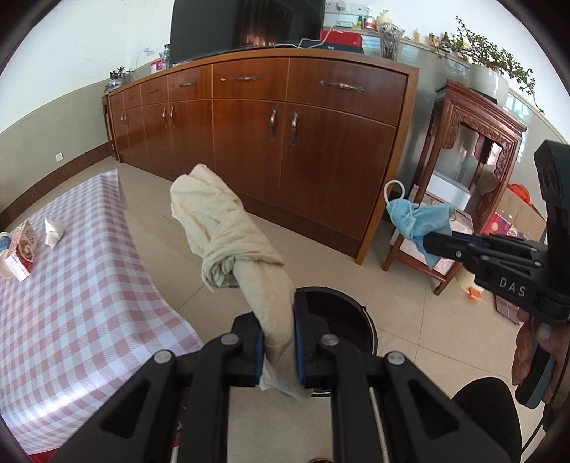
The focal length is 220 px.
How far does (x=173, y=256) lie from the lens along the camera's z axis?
836 mm

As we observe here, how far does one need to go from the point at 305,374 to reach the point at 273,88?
82.5 cm

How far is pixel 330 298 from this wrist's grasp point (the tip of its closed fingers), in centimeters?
37.4

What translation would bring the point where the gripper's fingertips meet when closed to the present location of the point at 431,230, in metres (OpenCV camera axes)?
(0.129, -0.045, 0.020)

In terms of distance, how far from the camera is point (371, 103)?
1.668 ft

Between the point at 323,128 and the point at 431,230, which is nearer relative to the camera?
the point at 431,230

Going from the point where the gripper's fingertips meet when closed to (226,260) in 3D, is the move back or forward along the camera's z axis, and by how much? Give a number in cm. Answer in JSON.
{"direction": "back", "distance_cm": 2.8}

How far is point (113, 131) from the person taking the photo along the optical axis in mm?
1477

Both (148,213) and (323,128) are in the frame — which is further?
(148,213)

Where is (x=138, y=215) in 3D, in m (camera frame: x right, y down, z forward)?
(-0.784, -0.153, 1.034)

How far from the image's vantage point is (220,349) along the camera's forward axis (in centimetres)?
7.1

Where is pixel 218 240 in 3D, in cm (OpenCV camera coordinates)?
(-3.0, -0.1, 10.7)

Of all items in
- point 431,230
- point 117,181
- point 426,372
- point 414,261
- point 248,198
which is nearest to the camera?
point 431,230

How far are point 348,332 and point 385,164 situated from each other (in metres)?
0.510

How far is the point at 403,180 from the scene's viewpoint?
0.956m

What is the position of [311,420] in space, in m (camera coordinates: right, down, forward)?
(0.087, 0.465, 0.427)

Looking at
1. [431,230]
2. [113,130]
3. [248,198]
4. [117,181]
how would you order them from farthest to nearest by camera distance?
1. [113,130]
2. [248,198]
3. [117,181]
4. [431,230]

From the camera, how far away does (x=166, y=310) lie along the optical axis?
0.199m

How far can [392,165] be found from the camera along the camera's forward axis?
58.4 centimetres

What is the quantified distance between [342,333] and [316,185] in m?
0.521

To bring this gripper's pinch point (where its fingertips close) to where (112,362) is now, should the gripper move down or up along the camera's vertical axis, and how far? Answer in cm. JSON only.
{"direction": "down", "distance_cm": 7.0}

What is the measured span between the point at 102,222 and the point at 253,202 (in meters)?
0.789

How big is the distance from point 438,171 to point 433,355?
0.825 metres

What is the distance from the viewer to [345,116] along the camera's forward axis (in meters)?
0.578

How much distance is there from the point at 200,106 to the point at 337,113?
65.1 cm

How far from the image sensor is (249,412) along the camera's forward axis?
1.434ft

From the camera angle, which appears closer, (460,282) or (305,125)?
(305,125)
